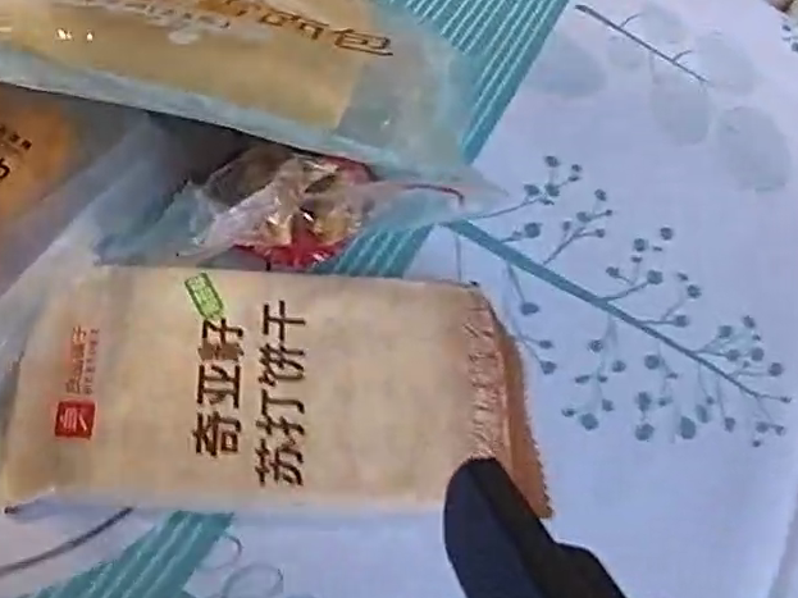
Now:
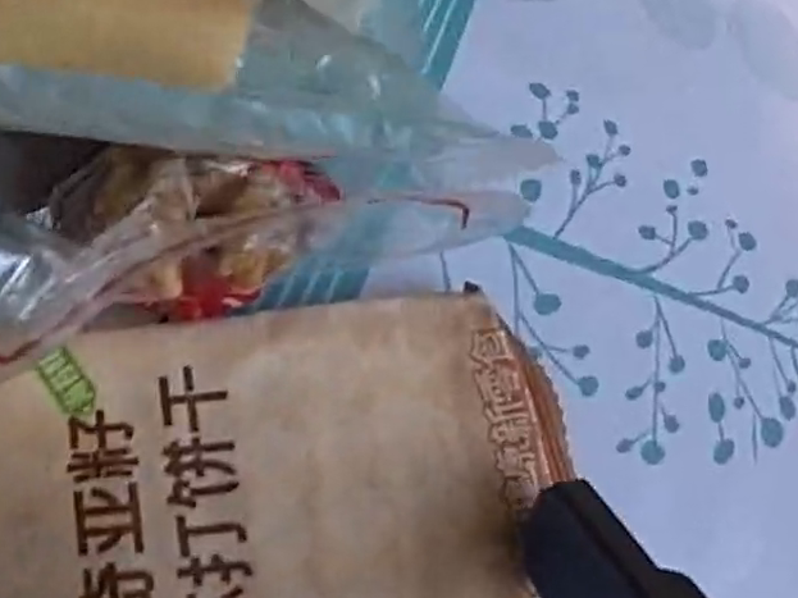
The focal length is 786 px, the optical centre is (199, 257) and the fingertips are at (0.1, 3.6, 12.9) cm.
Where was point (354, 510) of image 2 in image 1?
[373, 407]
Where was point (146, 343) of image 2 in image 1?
[258, 282]
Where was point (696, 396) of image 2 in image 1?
[629, 391]
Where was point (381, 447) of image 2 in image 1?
[396, 372]
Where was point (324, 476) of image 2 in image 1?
[357, 383]
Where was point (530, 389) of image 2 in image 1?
[504, 358]
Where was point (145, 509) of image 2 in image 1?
[243, 382]
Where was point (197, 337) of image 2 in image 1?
[291, 282]
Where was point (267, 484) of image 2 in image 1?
[320, 380]
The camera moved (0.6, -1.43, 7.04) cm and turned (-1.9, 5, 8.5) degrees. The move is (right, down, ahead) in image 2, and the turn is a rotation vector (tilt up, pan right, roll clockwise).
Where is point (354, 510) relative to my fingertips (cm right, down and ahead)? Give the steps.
Match in image 1: (373, 407)
Lens distortion: small
With the camera's turn undone = (373, 407) rotated by (1.9, -5, -8.5) degrees = (320, 356)
Parallax in y = 356 - 510 = -154 px
Pixels from centre = 356 - 257 = 99 px
Depth = (focal length * move down - pixels from centre * move ahead) / parallax = (786 * (-1.43) - 99 * 7.04) / (-154) = (-1123.98 - 696.96) / (-154) = -1820.94 / (-154) = 11.8 cm
Right of the camera ~ 2.5 cm
Down from the camera ~ 4.0 cm
From the fingertips = (right, down, depth) - fingertips = (2.5, 4.0, 11.8) - (0.1, 3.6, 12.9) = (2.4, 0.4, -1.1) cm
Between the fingers? maybe
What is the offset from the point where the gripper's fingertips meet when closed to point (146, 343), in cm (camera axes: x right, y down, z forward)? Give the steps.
Match in image 1: (258, 282)
Lens distortion: small
With the camera's turn undone = (258, 282) rotated by (1.9, -5, -8.5) degrees = (191, 252)
Parallax in y = 252 - 343 = -91 px
Pixels from centre = 252 - 257 = -5 px
Depth = (focal length * move down - pixels from centre * move ahead) / parallax = (786 * (-1.43) - (-5) * 7.04) / (-91) = (-1123.98 - (-35.2)) / (-91) = -1088.78 / (-91) = 12.0 cm
Right of the camera = (x - centre x) * depth / focal length = (146 - 199) * 12.0 / 786 = -0.8 cm
Down from the camera = (y - centre y) * depth / focal length = (343 - 257) * 12.0 / 786 = 1.3 cm
From the fingertips = (right, down, depth) - fingertips = (-0.8, 1.3, 12.0) - (0.1, 3.6, 12.9) = (-0.9, -2.3, -0.9) cm
Between the fingers? no
